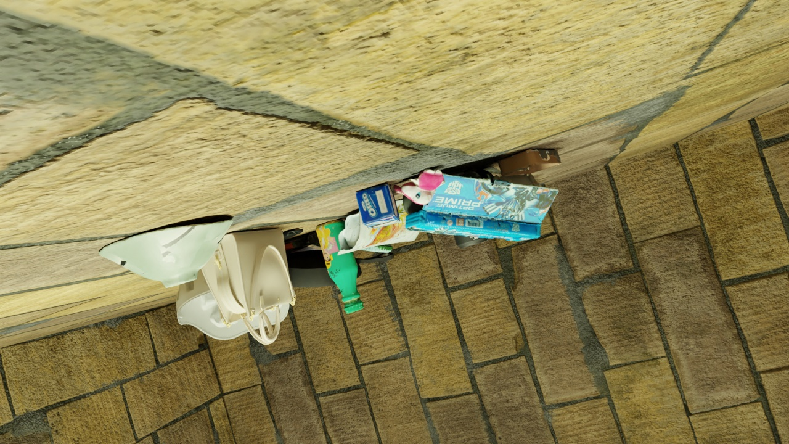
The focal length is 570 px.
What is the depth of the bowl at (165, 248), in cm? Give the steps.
Opposite edges: (98, 253), (226, 233)
Real size ≈ 17.0 cm
Size in the image = sqrt((226 - 98)^2 + (253 - 233)^2) = 130 px
Distance from the camera = focal length * real size / size in the image = 570 * 17.0 / 130 = 74.5 cm
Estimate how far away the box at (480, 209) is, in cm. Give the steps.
Opposite edges: (400, 188), (547, 211)
Real size ≈ 27.2 cm
Size in the image = sqrt((547 - 400)^2 + (211 - 188)^2) = 149 px
Distance from the camera = focal length * real size / size in the image = 570 * 27.2 / 149 = 104.1 cm
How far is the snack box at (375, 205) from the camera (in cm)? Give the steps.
Opposite edges: (372, 186), (383, 226)
Real size ≈ 7.3 cm
Size in the image = sqrt((383 - 372)^2 + (226 - 186)^2) = 41 px
Distance from the camera = focal length * real size / size in the image = 570 * 7.3 / 41 = 101.5 cm
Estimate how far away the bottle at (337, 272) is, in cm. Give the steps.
Opposite edges: (328, 222), (356, 311)
Real size ≈ 21.2 cm
Size in the image = sqrt((356 - 328)^2 + (311 - 222)^2) = 93 px
Distance from the camera = focal length * real size / size in the image = 570 * 21.2 / 93 = 129.9 cm
